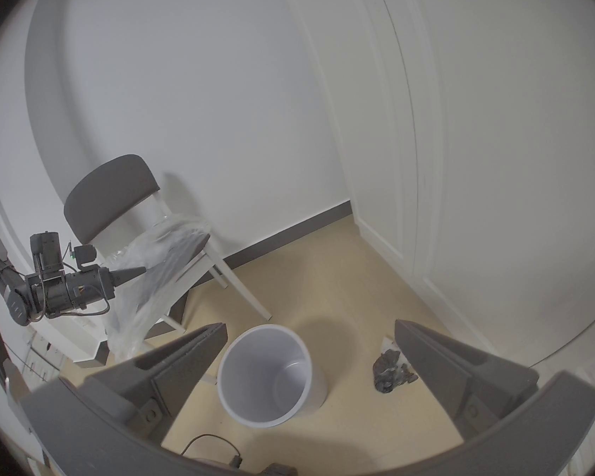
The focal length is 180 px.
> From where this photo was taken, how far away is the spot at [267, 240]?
101.9 centimeters, roughly.
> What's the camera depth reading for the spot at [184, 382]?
The spot at [184, 382] sits about 5.4 centimeters away.
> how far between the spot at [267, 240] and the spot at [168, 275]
Best guess: 64.6 centimeters.
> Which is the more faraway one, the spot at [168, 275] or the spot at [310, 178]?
The farther one is the spot at [310, 178].
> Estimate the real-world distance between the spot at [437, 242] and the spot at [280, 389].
Roughly 60.9 centimeters.
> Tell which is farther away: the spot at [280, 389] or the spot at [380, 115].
The more distant is the spot at [280, 389].
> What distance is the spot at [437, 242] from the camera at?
Maybe 34.1 centimeters.
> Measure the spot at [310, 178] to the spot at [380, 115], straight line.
About 57.4 centimeters, straight-line.
